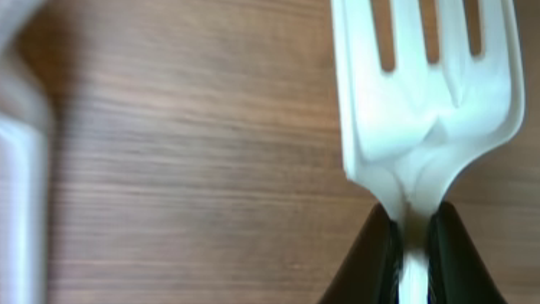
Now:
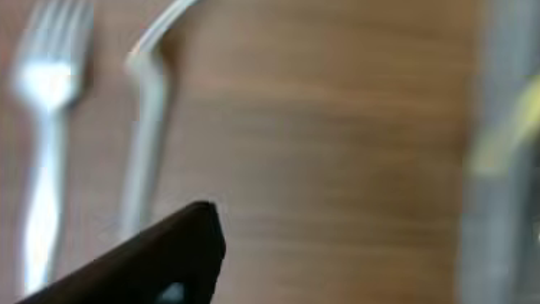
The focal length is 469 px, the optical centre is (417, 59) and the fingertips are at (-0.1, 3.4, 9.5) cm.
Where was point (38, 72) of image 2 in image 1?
out of view
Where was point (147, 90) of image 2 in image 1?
[7, 140]
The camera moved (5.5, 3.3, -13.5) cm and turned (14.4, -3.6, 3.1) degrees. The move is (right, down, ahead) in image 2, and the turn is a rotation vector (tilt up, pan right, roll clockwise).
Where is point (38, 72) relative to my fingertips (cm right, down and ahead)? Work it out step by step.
Same point in image 1: out of view, so can't triangulate
Estimated depth: about 24.3 cm
Right of the camera: about -19.9 cm
Down from the camera: about 0.7 cm
From the fingertips = (right, down, depth) - fingertips = (-19.9, 0.7, 24.3) - (-0.1, 3.4, 9.5) = (-19.8, -2.7, 14.8) cm
Between the fingers? no
